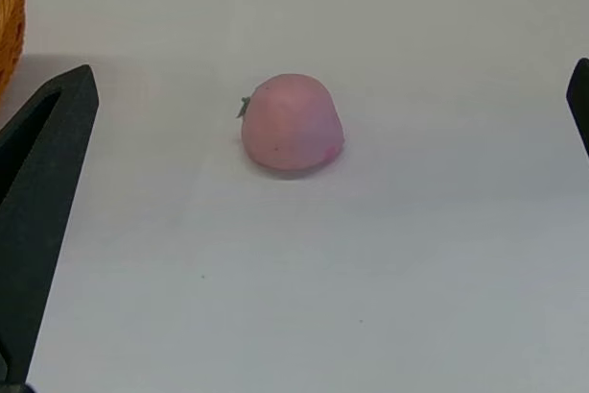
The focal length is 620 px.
Determine whether the peach at (292, 124) is wider than 10 cm.
Options: Yes | No
No
how far away is the peach at (292, 124) from the camera in this shot
Options: 17.6 cm | 35.1 cm
35.1 cm
What is the distance between the camera and the table at (427, 297)?
Options: 19.4 cm | 31.3 cm | 50.3 cm
31.3 cm
